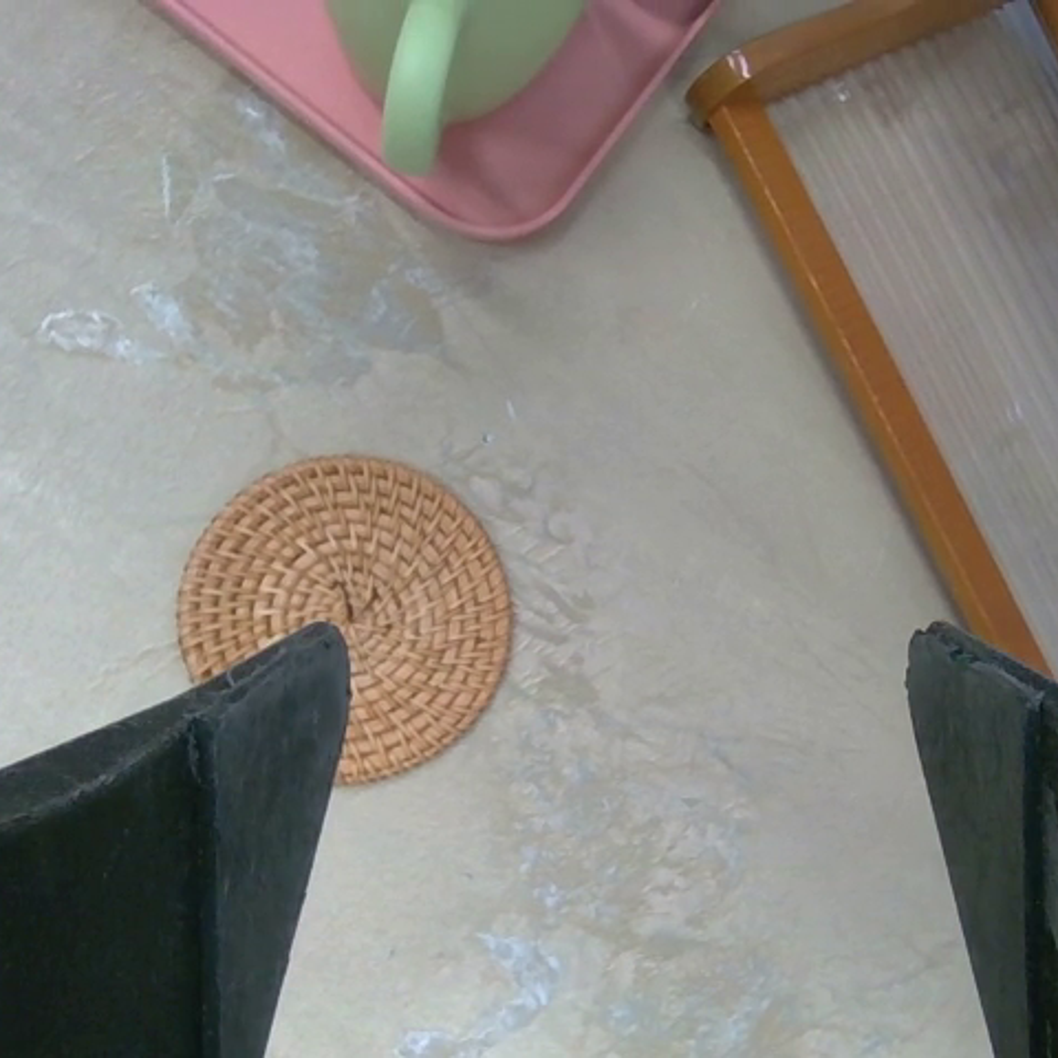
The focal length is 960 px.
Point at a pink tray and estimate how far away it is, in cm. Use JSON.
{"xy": [519, 159], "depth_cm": 32.3}
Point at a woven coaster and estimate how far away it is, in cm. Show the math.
Position in the image: (349, 545)
Opposite edges: (221, 511), (486, 703)
Span in pixels = sqrt((486 - 221)**2 + (703 - 511)**2) = 327 px
Real span ~ 9.8 cm
Depth = focal length * real span / span in pixels = 960 * 9.8 / 327 = 28.8 cm
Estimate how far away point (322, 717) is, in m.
0.137
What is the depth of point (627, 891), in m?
0.317
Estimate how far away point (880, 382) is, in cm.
34.0
